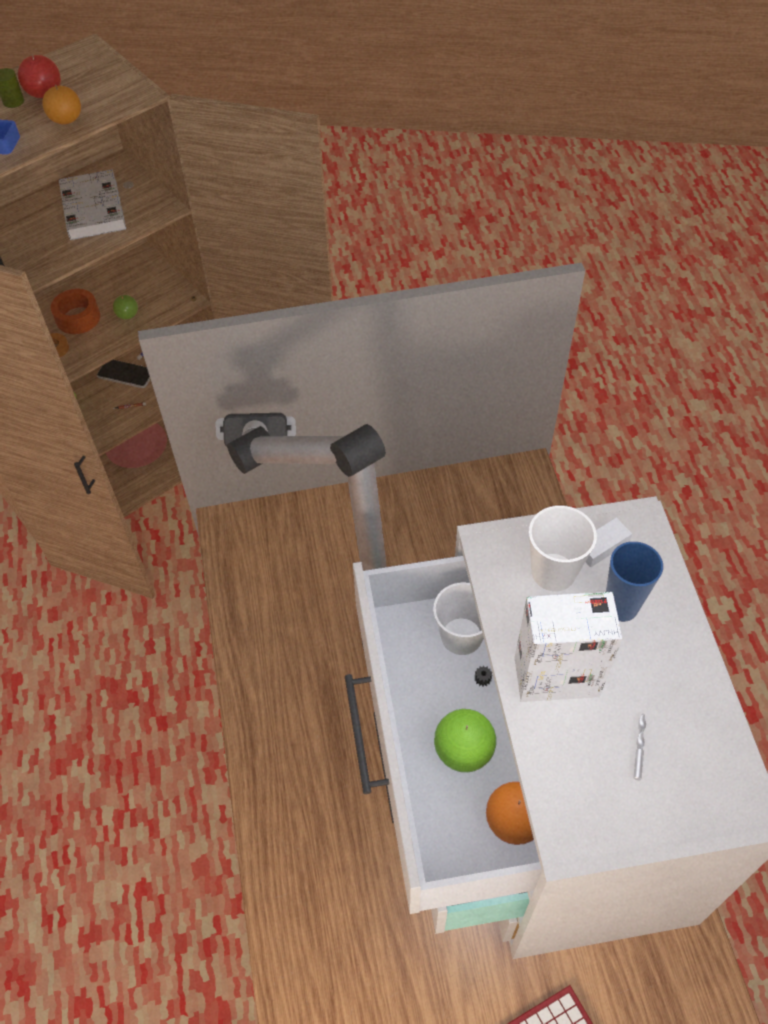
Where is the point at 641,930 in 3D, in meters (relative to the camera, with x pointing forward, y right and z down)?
(1.513, 0.382, 0.620)

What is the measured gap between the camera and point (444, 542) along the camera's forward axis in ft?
6.394

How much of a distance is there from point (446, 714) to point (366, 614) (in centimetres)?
18.8

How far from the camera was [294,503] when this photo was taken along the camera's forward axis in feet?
6.580

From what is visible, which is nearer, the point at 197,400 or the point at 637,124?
the point at 197,400

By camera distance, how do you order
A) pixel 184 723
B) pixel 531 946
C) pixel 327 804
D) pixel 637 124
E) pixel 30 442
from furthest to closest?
pixel 637 124 → pixel 184 723 → pixel 30 442 → pixel 327 804 → pixel 531 946

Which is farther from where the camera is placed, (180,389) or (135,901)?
(135,901)

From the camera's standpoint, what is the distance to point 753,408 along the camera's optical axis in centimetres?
312.1

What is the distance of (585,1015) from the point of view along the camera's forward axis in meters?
1.473

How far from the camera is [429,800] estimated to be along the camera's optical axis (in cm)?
136.3

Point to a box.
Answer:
(566, 646)

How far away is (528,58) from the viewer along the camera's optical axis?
364.1cm

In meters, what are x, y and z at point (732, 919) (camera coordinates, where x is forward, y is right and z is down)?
(2.288, 0.781, 0.913)

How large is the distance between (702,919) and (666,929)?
0.185 feet

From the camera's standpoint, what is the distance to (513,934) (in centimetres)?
150.5

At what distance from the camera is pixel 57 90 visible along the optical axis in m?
2.012

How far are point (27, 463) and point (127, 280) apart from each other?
0.571m

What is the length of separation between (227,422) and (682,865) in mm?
958
